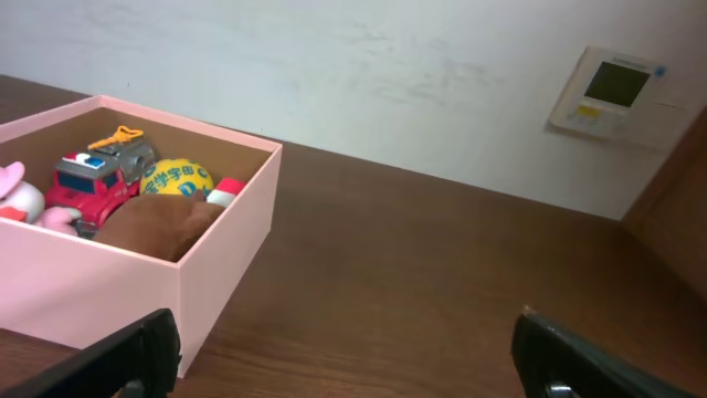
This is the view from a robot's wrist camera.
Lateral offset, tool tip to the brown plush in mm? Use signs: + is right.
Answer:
-137
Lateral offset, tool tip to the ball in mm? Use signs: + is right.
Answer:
-161
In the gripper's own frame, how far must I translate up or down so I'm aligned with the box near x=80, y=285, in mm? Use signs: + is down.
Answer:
59
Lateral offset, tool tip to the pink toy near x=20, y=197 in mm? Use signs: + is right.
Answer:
-218
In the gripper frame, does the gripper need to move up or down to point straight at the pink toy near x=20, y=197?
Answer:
down
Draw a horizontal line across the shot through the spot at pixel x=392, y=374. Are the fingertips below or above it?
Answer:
above
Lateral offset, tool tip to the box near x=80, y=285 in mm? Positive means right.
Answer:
-155
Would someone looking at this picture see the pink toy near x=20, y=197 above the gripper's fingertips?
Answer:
yes
